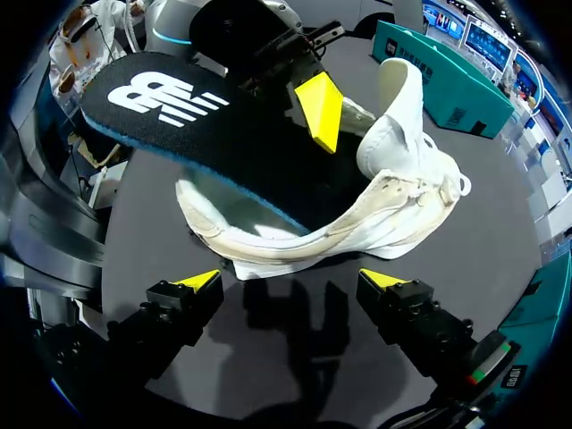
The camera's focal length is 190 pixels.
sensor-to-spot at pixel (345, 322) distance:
153 millimetres
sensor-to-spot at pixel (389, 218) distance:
118 millimetres
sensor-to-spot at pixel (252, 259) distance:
116 millimetres
